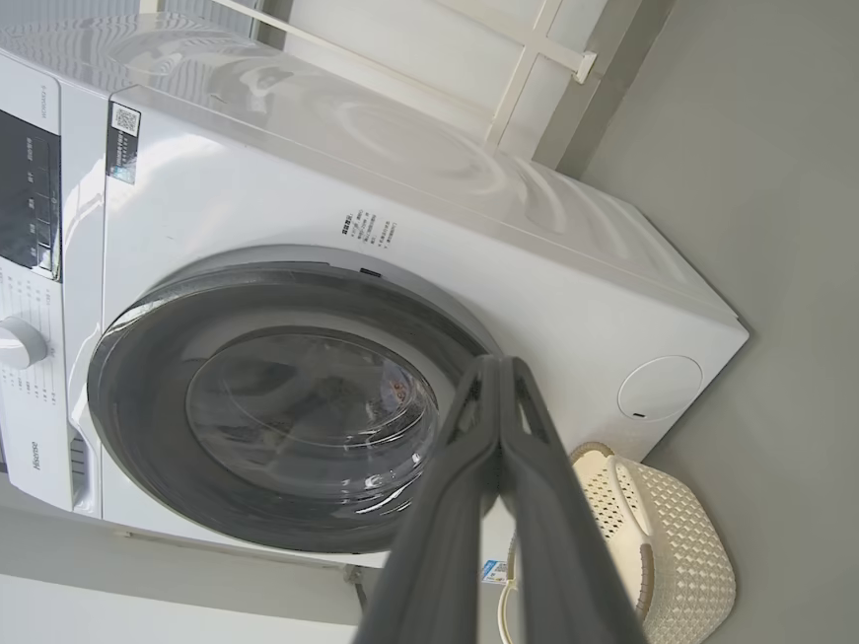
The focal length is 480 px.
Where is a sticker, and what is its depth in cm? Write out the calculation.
Location: (126, 117)
Edge pixels: (119, 180), (125, 107)
Apparent span = sqrt((125 - 119)**2 + (180 - 107)**2) = 73 px
Real span ~ 6.1 cm
Distance from the camera = focal length * real span / apparent span = 480 * 6.1 / 73 = 40.1 cm
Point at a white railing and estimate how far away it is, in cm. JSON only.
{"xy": [465, 4], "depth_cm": 102.1}
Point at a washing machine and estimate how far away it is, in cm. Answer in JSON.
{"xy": [267, 249], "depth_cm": 43.5}
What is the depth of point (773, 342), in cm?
53.9
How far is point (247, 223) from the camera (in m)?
0.428
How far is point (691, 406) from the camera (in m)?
0.620
